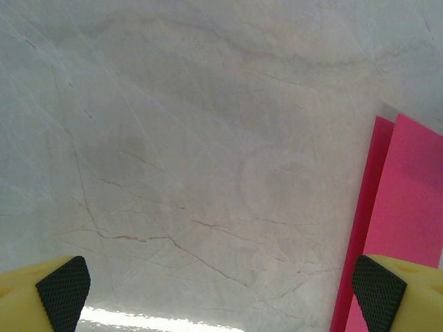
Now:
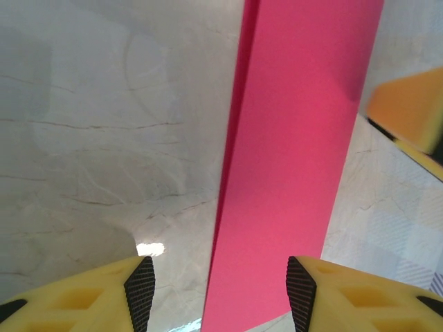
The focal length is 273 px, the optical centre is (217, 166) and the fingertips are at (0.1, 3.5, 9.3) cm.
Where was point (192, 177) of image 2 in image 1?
[321, 254]
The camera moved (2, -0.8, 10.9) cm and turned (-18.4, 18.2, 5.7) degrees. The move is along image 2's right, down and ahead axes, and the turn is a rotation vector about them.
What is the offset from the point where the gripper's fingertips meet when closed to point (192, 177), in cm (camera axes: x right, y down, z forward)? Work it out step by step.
Same point in image 1: (321, 254)
Lens distortion: too large to triangulate
Estimated depth ≈ 10.2 cm
Right of the camera = (x - centre x) · depth / focal length = (192 - 217) · 10.2 / 273 = -0.9 cm
Down from the camera = (y - centre y) · depth / focal length = (177 - 166) · 10.2 / 273 = 0.4 cm
From the fingertips = (right, down, depth) - fingertips = (-0.9, 0.4, 10.2) - (0.1, 3.5, 9.3) = (-1.0, -3.1, 0.9) cm
Would the fingertips close on that exact spot? no
